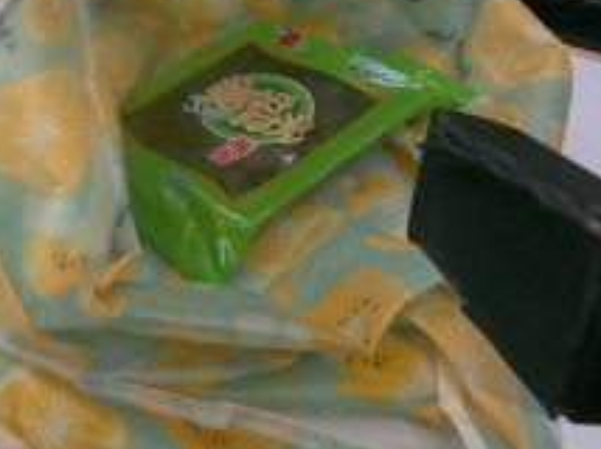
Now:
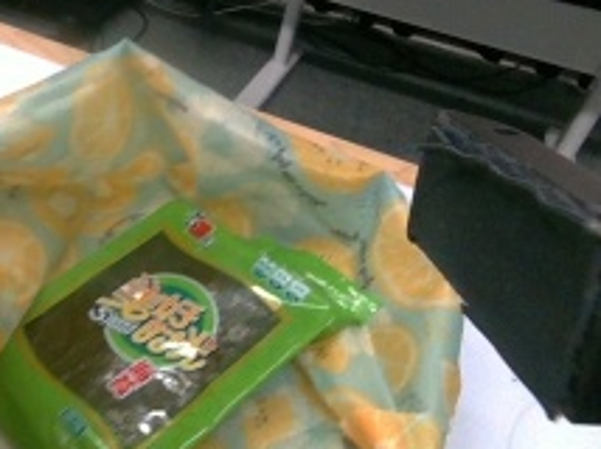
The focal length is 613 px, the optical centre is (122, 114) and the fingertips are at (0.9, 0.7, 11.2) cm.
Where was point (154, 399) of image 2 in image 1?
[256, 164]
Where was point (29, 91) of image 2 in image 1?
out of view
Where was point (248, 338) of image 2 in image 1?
[346, 116]
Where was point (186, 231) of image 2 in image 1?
[275, 41]
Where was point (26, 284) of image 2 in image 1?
[123, 77]
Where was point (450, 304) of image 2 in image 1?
[558, 76]
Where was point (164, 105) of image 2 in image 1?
out of view
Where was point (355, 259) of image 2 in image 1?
[450, 58]
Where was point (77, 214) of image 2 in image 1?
[164, 32]
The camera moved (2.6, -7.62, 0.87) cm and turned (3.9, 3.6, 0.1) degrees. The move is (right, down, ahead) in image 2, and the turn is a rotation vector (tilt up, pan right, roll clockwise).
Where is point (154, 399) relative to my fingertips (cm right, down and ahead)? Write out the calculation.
In image 1: (256, 164)
Lens distortion: small
Corrected for the turn = (256, 164) rotated by (-3.9, -3.6, -0.1) degrees = (217, 205)
Parallax in y = 205 − 399 = -194 px
Pixels from centre = 205 − 114 = 91 px
Depth = (focal length × move down − pixels from centre × move ahead) ÷ parallax = (613 × (-7.62) − 91 × 0.87) ÷ (-194) = (-4671.06 − 79.17) ÷ (-194) = -4750.23 ÷ (-194) = 24.5 cm
Right of the camera = (x − centre x) × depth ÷ focal length = (154 − 122) × 24.5 ÷ 613 = 1.3 cm
Down from the camera = (y − centre y) × depth ÷ focal length = (399 − 114) × 24.5 ÷ 613 = 11.4 cm
Offset = (right, down, depth) − fingertips = (1.3, 11.4, 24.5) − (0.9, 0.7, 11.2) = (0.4, 10.7, 13.3) cm
Between the fingers? no
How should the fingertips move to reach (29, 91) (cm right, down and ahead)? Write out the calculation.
In image 1: out of view, so can't triangulate
Depth ≈ 25.1 cm
Right of the camera = (x − centre x) × depth ÷ focal length = (29 − 122) × 25.1 ÷ 613 = -3.8 cm
Down from the camera = (y − centre y) × depth ÷ focal length = (91 − 114) × 25.1 ÷ 613 = -0.9 cm
Offset = (right, down, depth) − fingertips = (-3.8, -0.9, 25.1) − (0.9, 0.7, 11.2) = (-4.7, -1.6, 13.9) cm
Between the fingers? no
